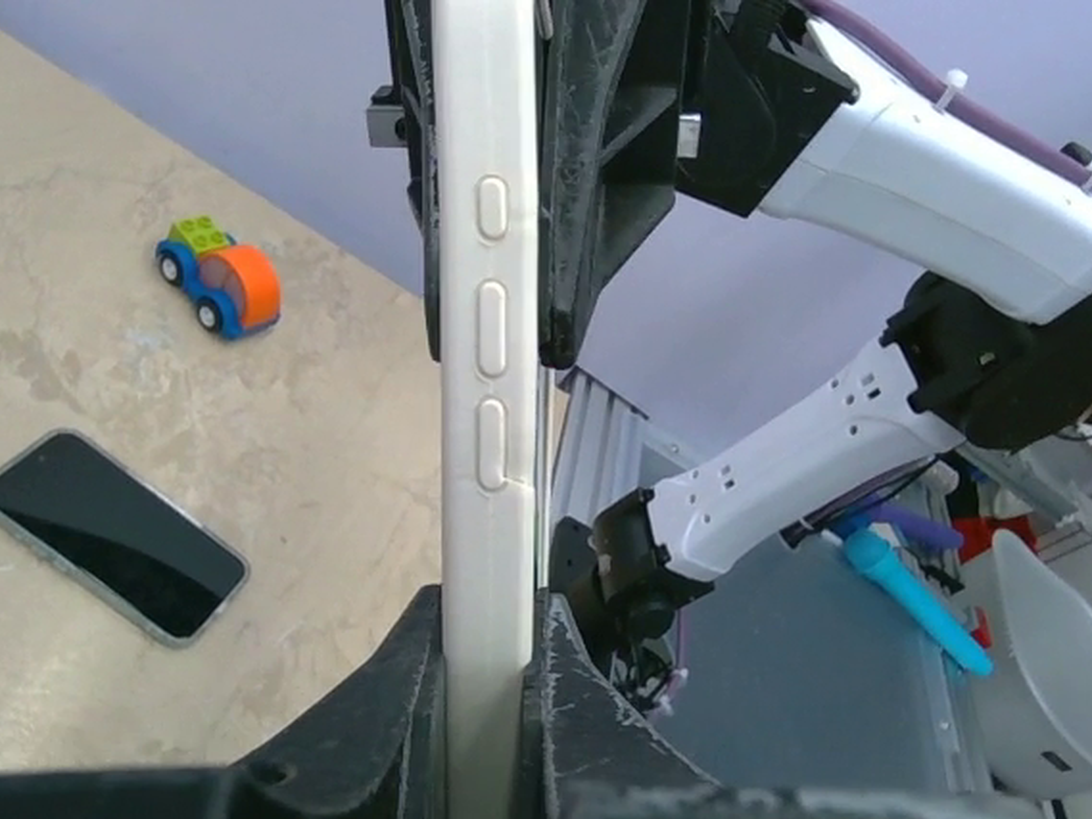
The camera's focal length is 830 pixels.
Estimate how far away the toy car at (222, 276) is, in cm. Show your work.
True span ≈ 10.2 cm
Opposite edges: (179, 222), (264, 329)
Span in the image = √((264 - 179)² + (329 - 222)²) = 137 px
Depth = focal length × true span / span in the image = 830 × 10.2 / 137 = 61.8 cm
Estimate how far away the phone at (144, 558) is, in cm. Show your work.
True span ≈ 14.9 cm
Opposite edges: (14, 460), (216, 612)
Span in the image = √((216 - 14)² + (612 - 460)²) = 253 px
Depth = focal length × true span / span in the image = 830 × 14.9 / 253 = 48.9 cm
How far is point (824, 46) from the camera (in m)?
0.281
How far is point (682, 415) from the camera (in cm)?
89.1
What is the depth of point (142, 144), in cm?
70.2
